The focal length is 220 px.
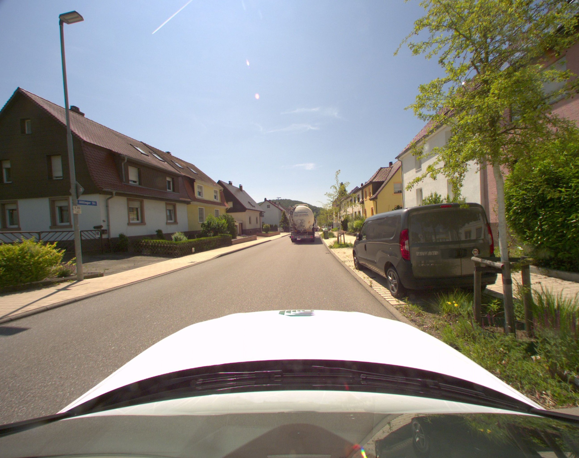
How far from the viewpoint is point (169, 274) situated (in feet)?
25.3

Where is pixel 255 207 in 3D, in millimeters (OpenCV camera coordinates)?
(-7630, -4051, 43940)

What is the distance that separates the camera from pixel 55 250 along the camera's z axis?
22.1 feet

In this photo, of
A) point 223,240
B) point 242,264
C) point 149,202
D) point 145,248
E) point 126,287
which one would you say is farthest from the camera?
point 223,240

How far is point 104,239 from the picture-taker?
41.5ft

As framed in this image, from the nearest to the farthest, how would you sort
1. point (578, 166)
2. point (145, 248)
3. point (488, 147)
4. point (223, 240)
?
point (488, 147) → point (578, 166) → point (145, 248) → point (223, 240)

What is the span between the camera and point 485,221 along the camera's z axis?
4.16 metres

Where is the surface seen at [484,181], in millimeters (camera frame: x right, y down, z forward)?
(8925, -2130, 10111)

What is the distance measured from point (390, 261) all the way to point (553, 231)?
12.3ft

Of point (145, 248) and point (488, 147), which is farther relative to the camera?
point (145, 248)

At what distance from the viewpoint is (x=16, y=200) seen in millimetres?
13040

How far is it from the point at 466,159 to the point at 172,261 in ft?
38.9

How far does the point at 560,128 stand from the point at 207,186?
2597 centimetres

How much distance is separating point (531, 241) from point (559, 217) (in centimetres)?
85

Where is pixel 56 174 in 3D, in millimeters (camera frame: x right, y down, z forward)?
(-14166, -3123, 12948)

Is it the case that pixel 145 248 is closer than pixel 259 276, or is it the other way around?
pixel 259 276

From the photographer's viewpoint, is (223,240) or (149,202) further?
(223,240)

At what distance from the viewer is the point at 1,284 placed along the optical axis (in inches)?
222

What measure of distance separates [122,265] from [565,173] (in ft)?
48.8

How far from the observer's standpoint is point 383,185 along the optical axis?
2658 cm

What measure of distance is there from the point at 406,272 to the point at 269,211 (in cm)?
6858

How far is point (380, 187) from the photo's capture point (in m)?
27.4

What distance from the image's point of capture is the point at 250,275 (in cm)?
718
